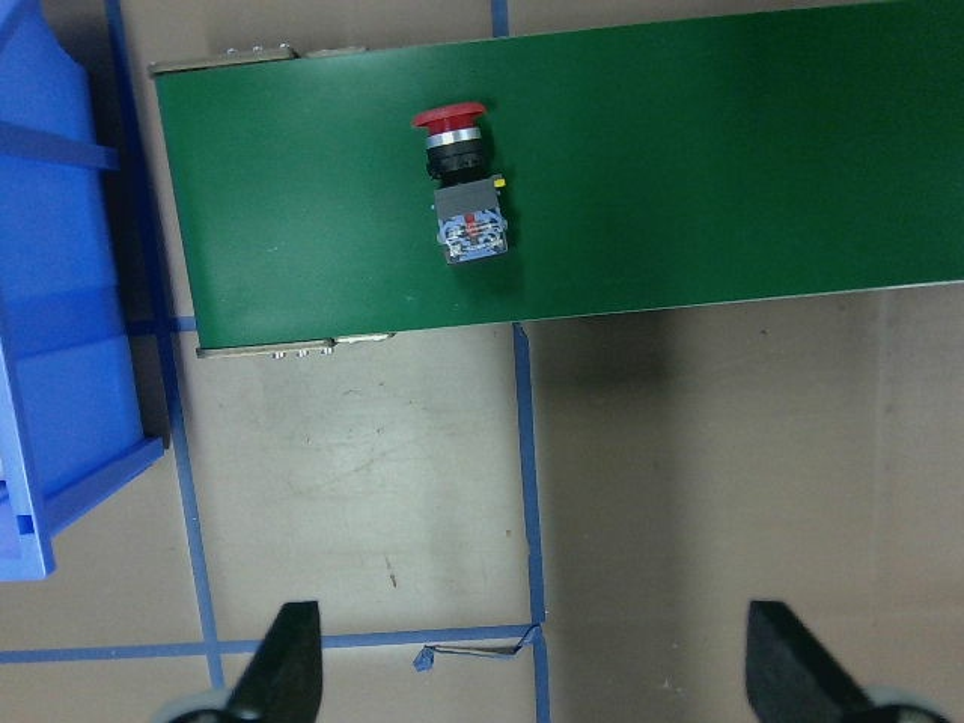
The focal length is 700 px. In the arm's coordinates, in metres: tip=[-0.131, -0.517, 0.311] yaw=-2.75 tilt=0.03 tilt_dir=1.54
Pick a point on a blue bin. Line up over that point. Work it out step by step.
Blue bin: at (76, 445)
Where the gripper would land: (513, 383)
Gap right in the image ≈ -0.250 m
Gap up in the image ≈ -0.016 m
Image right, in the arm's axes = (cos(yaw), sin(yaw)) = (cos(-2.75), sin(-2.75)) = (-0.924, -0.382)
Image up, in the arm's axes = (-sin(yaw), cos(yaw)) = (0.382, -0.924)
Move = gap right · image right + gap up · image up = -0.250 · (-0.924, -0.382) + (-0.016) · (0.382, -0.924) = (0.225, 0.110) m
Goal = tip + move = (-0.131, -0.517) + (0.225, 0.110) = (0.094, -0.407) m
Length of the move = √(0.225² + 0.110²) = 0.250 m
Lined up before moving (within 0.02 m)? 0.250 ≥ 0.02, so no
